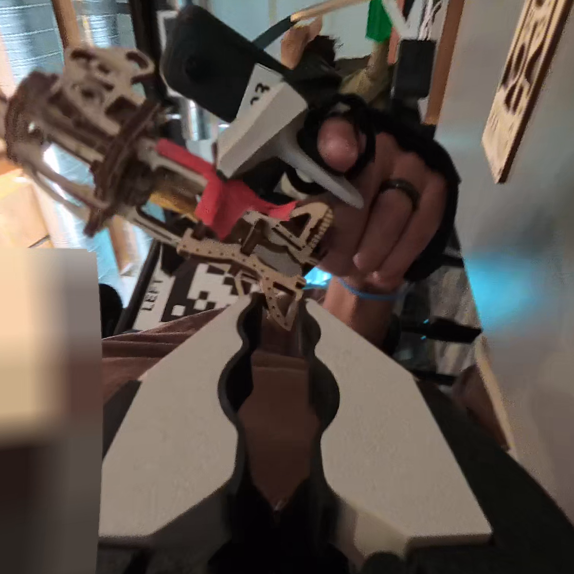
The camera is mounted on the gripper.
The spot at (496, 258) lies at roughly 10.8 in from the camera.
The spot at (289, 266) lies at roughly 6.4 in from the camera.
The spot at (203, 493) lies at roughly 2.6 in from the camera.
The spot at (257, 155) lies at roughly 6.1 in from the camera.
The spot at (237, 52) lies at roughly 10.3 in from the camera.
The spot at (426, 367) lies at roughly 88.9 in from the camera.
